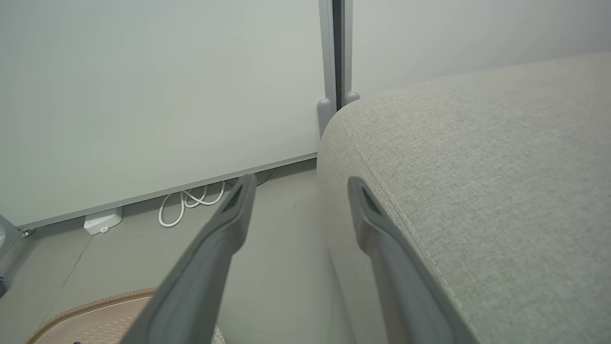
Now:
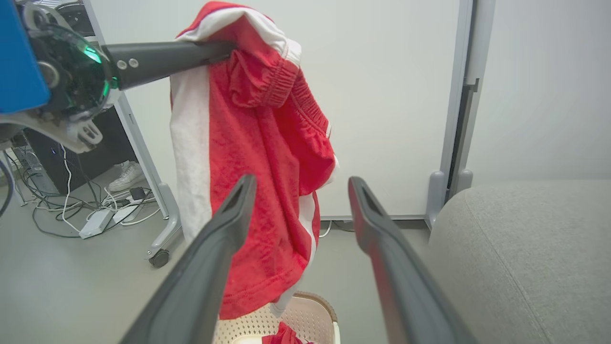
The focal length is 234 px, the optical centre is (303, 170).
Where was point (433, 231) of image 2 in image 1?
[317, 166]
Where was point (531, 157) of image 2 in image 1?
[412, 69]
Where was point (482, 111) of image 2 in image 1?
[357, 16]
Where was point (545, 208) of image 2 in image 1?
[426, 106]
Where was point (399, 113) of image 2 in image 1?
[261, 27]
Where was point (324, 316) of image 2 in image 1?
hidden
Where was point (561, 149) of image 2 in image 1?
[439, 56]
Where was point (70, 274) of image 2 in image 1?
out of view
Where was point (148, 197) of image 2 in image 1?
out of view
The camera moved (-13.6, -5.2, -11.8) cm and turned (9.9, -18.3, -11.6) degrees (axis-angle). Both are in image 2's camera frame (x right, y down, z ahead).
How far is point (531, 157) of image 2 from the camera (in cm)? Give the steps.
In image 1: (412, 69)
Lens distortion: too large to triangulate
Depth by eye ≈ 63.5 cm
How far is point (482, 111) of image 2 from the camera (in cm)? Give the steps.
In image 1: (357, 16)
Lens distortion: small
With the camera's turn undone = (357, 16) rotated by (-9.9, 18.3, 11.6) degrees = (464, 72)
Parallax in y = 72 − 111 = -39 px
Pixels from centre = 72 − 170 = -98 px
Depth = (focal length × move down − pixels from centre × move ahead) / parallax = (234 × (-5.2) − (-98) × (-11.8)) / (-39) = (-1216.8 − 1156.4) / (-39) = -2373.2 / (-39) = 60.9 cm
